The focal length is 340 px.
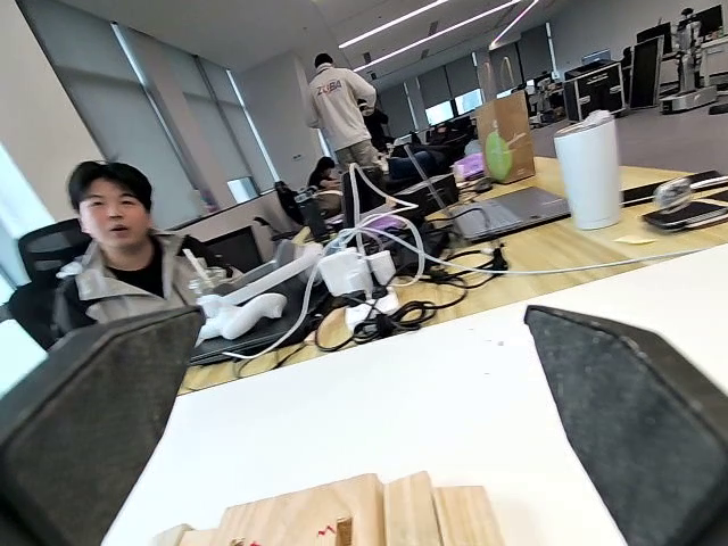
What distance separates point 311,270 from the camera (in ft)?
2.443

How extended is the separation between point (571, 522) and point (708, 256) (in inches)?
15.16

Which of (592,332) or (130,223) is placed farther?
(130,223)

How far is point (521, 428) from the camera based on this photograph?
0.289 m

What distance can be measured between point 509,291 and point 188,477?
1.568 ft

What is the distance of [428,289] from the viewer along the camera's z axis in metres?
0.621

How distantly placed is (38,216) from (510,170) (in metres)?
1.776

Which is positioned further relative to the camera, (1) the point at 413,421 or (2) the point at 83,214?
(2) the point at 83,214

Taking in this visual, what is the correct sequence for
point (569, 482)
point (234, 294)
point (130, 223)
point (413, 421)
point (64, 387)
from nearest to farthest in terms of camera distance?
point (64, 387) < point (569, 482) < point (413, 421) < point (234, 294) < point (130, 223)

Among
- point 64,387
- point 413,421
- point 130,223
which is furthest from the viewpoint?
point 130,223

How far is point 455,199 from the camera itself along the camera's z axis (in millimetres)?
1196

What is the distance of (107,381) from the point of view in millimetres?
61

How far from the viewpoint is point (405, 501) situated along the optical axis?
24.3 cm

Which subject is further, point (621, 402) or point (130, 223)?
point (130, 223)

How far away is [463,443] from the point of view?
11.66 inches

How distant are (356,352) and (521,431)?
25.3cm

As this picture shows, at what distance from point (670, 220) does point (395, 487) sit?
0.549 m

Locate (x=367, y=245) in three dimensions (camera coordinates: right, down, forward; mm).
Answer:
(8, -90, 639)

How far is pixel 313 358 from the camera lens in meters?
0.521

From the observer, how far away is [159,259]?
0.922 metres

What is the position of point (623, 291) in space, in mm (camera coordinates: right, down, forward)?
(304, -2, 404)

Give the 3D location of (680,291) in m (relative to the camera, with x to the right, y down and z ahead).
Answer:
(0.339, -0.002, 0.368)

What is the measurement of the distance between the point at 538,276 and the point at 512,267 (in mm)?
65
